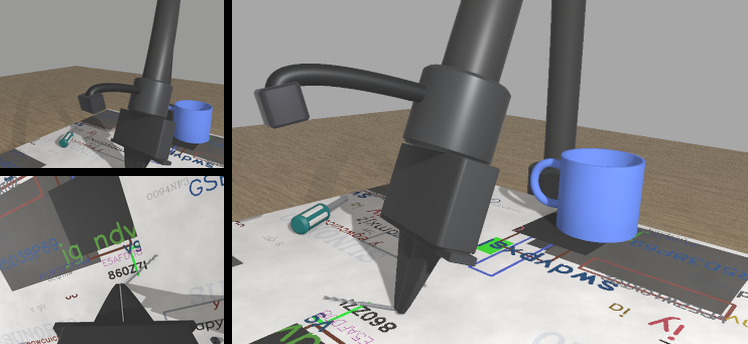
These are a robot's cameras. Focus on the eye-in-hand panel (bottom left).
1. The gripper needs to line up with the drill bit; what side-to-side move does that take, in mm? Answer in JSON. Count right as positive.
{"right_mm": 26}
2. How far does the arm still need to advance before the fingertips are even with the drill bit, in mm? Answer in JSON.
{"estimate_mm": 5}
